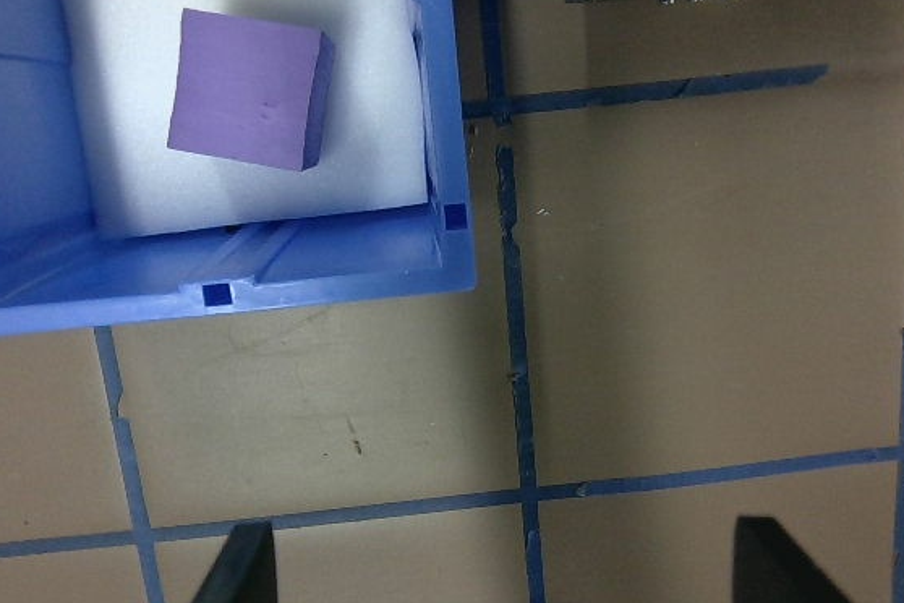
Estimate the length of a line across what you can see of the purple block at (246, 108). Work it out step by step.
Actual size ≈ 5.9 cm
Opposite edges: (240, 160), (259, 19)
Size in the image = √((259 - 240)² + (160 - 19)²) = 142 px
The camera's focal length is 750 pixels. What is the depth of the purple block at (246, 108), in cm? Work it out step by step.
Distance from the camera = focal length × actual size / size in the image = 750 × 5.9 / 142 = 31.2 cm
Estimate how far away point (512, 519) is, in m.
0.471
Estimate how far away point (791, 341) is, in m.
0.450
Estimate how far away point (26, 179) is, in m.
0.325
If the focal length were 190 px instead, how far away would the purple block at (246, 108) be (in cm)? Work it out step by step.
Distance from the camera = focal length × actual size / size in the image = 190 × 5.9 / 142 = 7.9 cm
